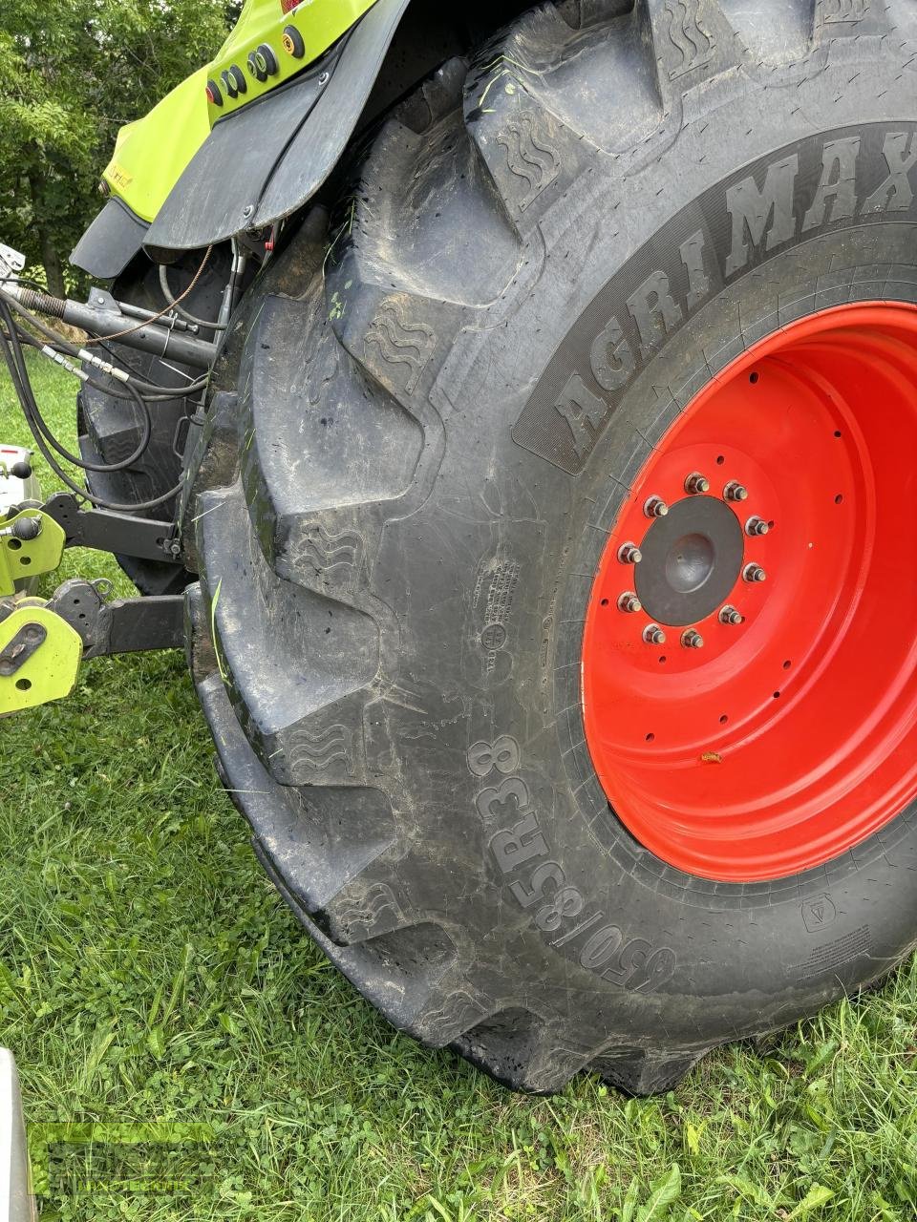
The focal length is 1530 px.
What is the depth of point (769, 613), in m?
3.74
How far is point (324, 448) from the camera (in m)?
2.90
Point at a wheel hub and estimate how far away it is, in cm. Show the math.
Position in the image: (690, 561)
Opposite edges: (659, 622), (718, 501)
Size in the image = √((718 − 659)² + (622 − 501)²) = 135 px
Real size ≈ 30.9 cm
Depth = focal length × real size / size in the image = 1530 × 30.9 / 135 = 350.2 cm
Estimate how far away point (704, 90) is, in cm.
292.1
